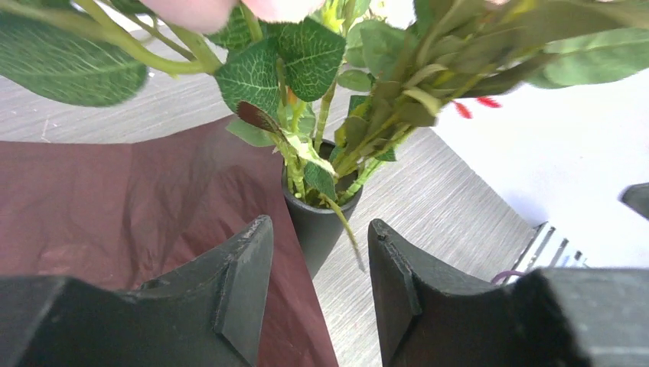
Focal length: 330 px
Depth check: which is nearer the camera, the surface at [283, 266] or the surface at [260, 261]? Answer: Between the surface at [283, 266] and the surface at [260, 261], the one that comes first in depth is the surface at [260, 261].
What is the direct line distance between the surface at [283, 266] and the surface at [172, 210]? Answer in centimetres. No need to be exact. Answer: distance from the surface at [283, 266] to the surface at [172, 210] is roughly 17 cm
Which one's nearer, the surface at [290, 207] or the surface at [327, 278]? Answer: In the depth comparison of the surface at [290, 207] and the surface at [327, 278], the closer one is the surface at [290, 207].
The surface at [36, 261] is further than the surface at [267, 308] by how much? Answer in centimetres. No need to be exact. Answer: The difference in camera distance, the surface at [36, 261] minus the surface at [267, 308], is 9 cm.
How far apart, point to point, are the surface at [36, 261] and the surface at [290, 207]? Answer in centimetres. No need to be exact. Answer: The segment joining the surface at [36, 261] and the surface at [290, 207] has a length of 31 cm.
